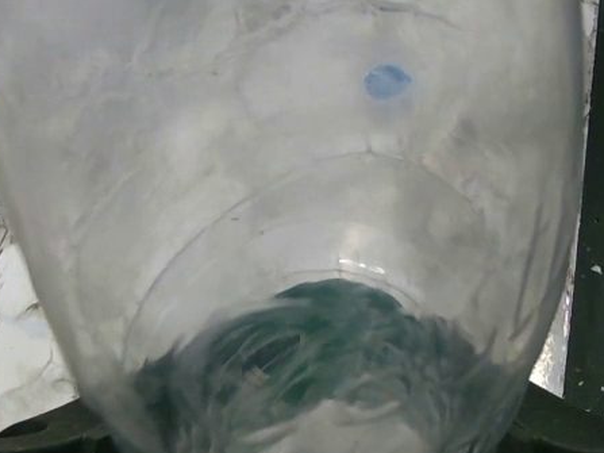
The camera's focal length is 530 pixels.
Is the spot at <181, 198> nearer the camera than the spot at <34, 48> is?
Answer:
Yep.
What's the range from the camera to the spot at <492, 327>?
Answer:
22.1 cm.
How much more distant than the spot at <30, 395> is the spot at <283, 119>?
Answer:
4.1 cm.
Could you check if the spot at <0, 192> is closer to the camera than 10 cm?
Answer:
Nope.
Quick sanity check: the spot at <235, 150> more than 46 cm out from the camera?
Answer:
Nope.
